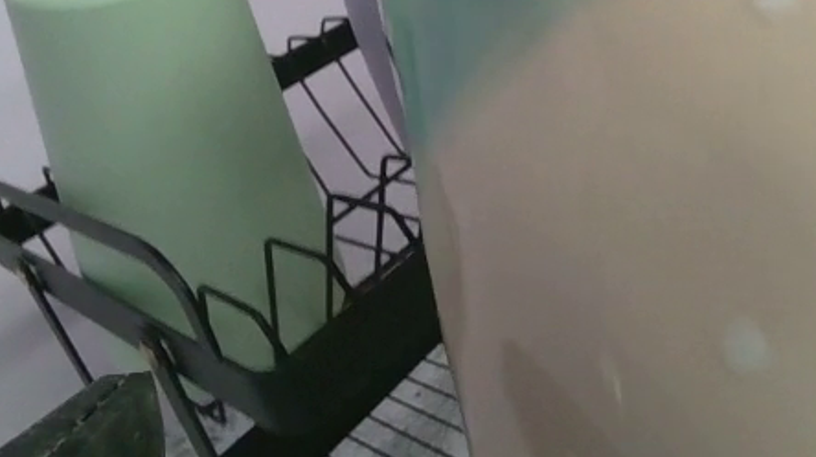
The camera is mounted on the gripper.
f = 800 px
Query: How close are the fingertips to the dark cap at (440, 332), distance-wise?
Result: not visible
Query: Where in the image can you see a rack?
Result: (304, 382)
